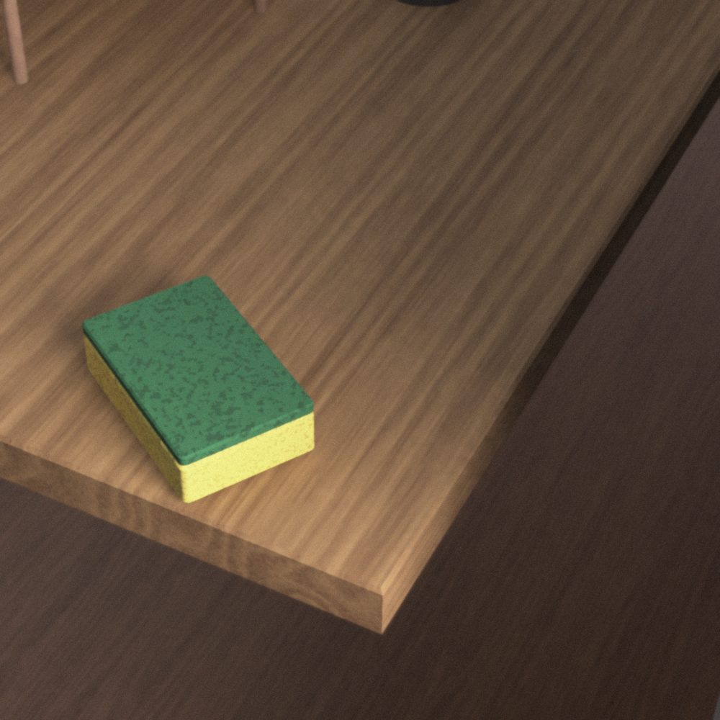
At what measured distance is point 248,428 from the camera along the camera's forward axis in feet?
2.480

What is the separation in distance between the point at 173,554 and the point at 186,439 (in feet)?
3.509

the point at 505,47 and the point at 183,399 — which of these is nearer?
the point at 183,399

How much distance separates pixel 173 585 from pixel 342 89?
0.886 m

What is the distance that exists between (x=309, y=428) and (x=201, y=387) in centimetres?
5.0

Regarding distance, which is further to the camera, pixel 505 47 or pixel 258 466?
pixel 505 47

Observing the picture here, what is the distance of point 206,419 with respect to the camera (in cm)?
76.0

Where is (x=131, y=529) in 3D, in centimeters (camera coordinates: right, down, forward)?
(-10.2, 7.6, 78.9)

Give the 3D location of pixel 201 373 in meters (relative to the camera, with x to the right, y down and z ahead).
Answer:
(-0.070, 0.006, 0.780)

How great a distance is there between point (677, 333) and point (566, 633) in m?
0.464

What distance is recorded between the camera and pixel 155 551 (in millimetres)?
1804

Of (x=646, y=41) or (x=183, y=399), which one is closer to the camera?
(x=183, y=399)

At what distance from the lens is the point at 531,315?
0.854 metres

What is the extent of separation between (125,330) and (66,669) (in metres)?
0.964

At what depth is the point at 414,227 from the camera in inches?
35.51

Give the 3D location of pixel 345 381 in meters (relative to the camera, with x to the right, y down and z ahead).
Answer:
(-0.007, 0.010, 0.820)

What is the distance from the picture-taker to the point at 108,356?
0.788m

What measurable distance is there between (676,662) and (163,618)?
502 millimetres

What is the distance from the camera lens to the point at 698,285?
2108 mm

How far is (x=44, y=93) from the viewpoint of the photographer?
985 mm

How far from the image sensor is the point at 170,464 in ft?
2.490
